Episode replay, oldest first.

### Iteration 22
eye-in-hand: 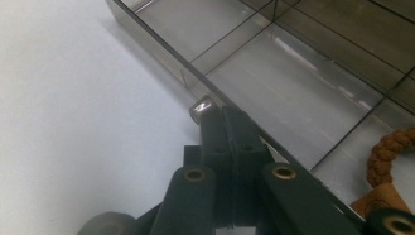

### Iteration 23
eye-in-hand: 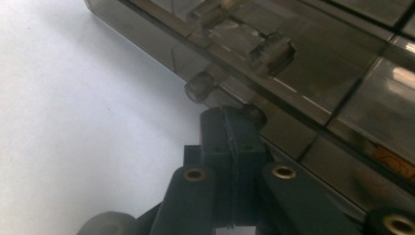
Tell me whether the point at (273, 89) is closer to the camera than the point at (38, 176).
Yes
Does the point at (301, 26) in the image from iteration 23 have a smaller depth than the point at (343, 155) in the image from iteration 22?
Yes
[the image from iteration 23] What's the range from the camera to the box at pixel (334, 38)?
6.8 centimeters
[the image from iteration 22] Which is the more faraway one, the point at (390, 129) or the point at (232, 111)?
The point at (390, 129)
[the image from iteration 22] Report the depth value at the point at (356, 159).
12.2 centimeters
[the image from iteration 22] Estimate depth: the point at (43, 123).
14.6 centimeters
